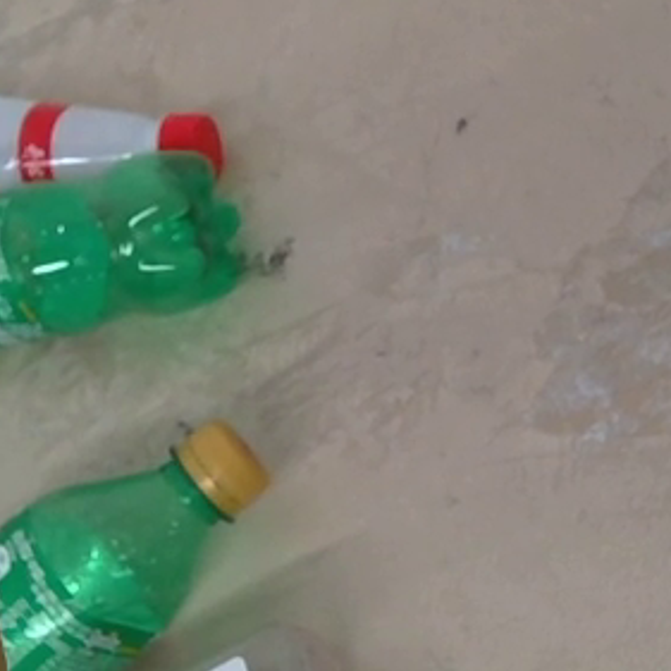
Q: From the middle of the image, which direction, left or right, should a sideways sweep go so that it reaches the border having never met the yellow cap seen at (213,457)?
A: right
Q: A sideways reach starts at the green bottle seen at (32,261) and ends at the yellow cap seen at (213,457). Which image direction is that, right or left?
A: right
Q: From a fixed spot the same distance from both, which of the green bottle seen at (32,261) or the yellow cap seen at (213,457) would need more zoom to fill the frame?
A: the yellow cap
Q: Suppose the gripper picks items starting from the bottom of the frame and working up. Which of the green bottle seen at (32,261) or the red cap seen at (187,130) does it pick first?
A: the green bottle
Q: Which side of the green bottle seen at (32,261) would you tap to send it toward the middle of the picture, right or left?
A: left
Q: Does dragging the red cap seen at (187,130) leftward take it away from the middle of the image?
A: yes
